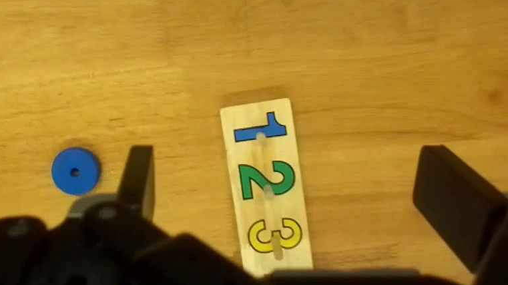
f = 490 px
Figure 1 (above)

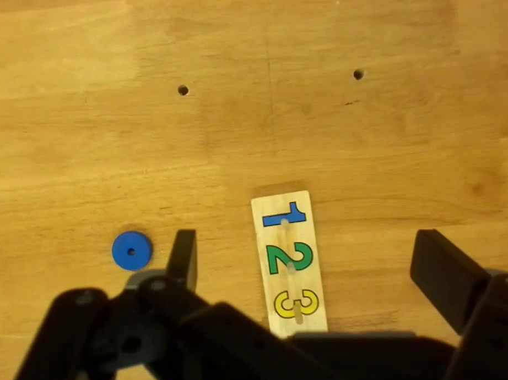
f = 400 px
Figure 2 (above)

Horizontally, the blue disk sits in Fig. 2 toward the left.
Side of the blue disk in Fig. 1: left.
